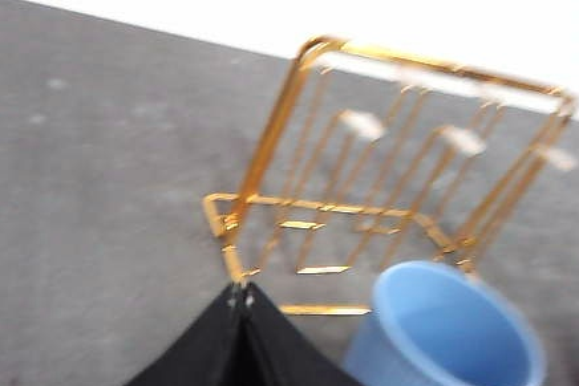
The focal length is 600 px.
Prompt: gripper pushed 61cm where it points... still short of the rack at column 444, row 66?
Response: no

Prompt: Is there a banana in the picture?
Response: No, there isn't.

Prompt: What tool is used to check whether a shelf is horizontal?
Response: A spirit level

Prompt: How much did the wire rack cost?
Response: The photo can't show what the rack cost.

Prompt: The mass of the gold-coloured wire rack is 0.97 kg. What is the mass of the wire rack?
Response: 0.97 kg

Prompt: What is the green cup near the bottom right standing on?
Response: The cup is blue, not green, and it is on a grey surface.

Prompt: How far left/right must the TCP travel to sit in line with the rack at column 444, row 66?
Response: right by 13.2cm

